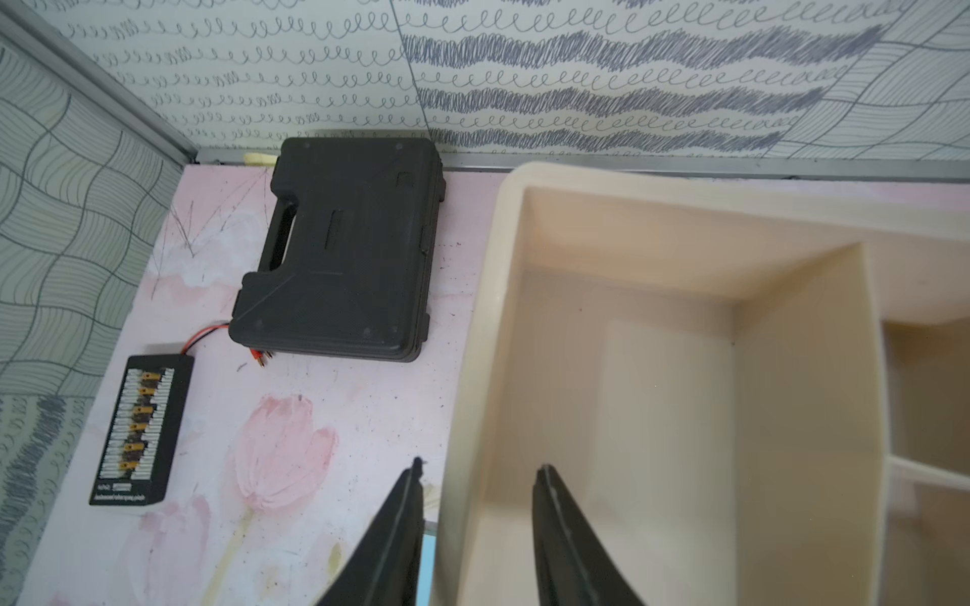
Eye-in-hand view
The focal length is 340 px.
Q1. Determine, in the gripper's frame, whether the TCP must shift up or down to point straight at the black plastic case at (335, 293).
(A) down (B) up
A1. (A)

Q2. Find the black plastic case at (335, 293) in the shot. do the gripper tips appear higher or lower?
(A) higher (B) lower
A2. (B)

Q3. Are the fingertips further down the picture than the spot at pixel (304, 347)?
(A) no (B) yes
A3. (B)

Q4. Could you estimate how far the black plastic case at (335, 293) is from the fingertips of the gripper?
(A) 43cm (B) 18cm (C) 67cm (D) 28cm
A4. (D)

